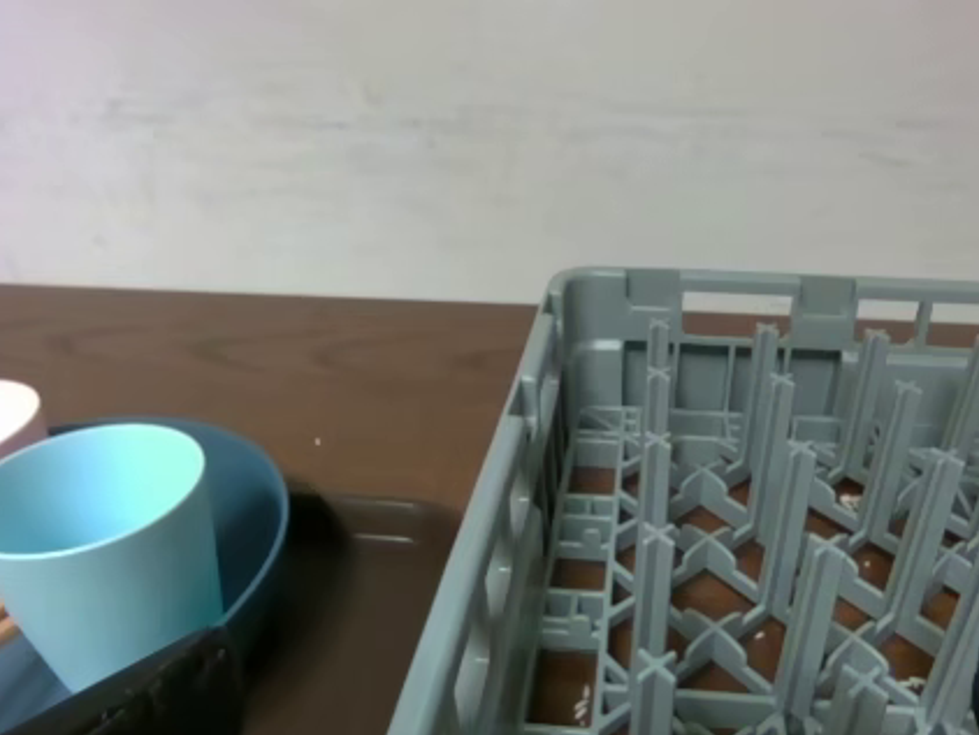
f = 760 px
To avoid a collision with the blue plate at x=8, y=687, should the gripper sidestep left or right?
Right.
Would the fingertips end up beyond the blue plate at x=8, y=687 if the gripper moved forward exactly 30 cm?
Yes.
